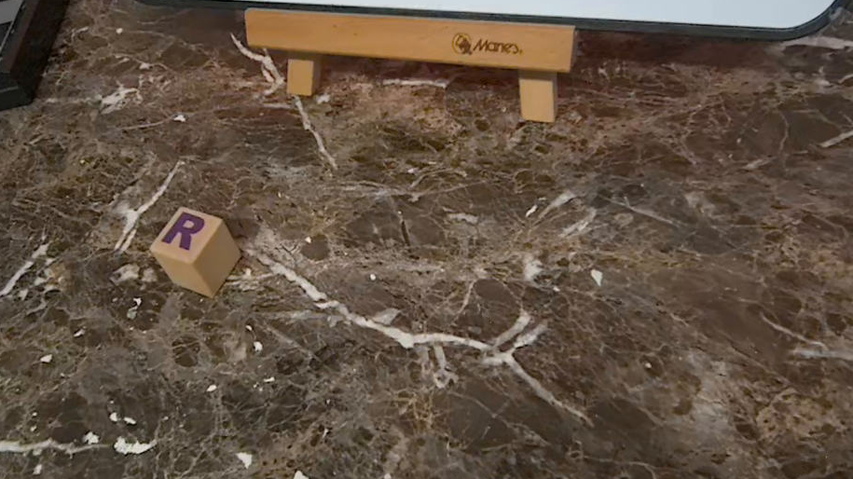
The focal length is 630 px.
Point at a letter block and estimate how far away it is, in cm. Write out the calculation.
Pixel: (199, 251)
Edge pixels: (165, 228), (229, 272)
Apparent span = √((229 - 165)² + (272 - 228)²) = 78 px
True span ≈ 4.0 cm
Depth = focal length · true span / apparent span = 630 · 4.0 / 78 = 32.3 cm
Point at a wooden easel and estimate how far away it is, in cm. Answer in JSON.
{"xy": [535, 48], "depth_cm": 32.5}
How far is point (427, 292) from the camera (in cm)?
31.6
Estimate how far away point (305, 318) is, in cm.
32.2
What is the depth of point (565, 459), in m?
0.258
